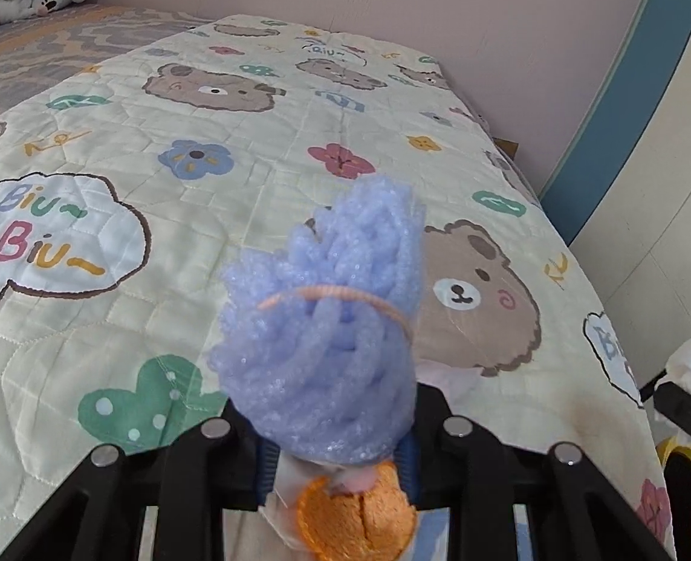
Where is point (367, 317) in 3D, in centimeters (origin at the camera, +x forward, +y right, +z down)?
(7.9, 0.5, 0.8)

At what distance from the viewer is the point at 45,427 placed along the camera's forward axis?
13.1 centimetres

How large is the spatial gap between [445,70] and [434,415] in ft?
5.231

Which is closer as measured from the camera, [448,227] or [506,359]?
[506,359]

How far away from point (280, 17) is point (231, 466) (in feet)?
5.368

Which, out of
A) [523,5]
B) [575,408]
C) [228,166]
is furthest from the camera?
[523,5]

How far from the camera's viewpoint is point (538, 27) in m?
1.121

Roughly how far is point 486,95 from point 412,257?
162.2 centimetres

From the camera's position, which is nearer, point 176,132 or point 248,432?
point 248,432

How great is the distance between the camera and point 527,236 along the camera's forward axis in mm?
454

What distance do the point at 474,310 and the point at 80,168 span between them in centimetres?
38.6

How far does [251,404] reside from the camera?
2.95 inches

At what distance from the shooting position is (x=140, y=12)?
1.050 meters

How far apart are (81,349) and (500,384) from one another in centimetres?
28.0

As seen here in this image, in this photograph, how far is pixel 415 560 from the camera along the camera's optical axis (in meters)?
0.149

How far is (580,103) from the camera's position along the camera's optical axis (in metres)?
1.306

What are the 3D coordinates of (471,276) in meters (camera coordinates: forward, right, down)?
(0.333, 0.118, -0.003)

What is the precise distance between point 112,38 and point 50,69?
0.346 m

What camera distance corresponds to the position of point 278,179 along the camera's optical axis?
36.0 centimetres

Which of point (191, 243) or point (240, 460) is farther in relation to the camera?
point (191, 243)

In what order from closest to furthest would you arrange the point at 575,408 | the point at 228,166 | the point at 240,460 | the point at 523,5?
the point at 240,460 < the point at 575,408 < the point at 228,166 < the point at 523,5

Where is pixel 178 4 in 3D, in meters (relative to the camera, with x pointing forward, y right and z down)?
(1.178, -0.733, -1.214)

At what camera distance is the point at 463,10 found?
3.745 feet
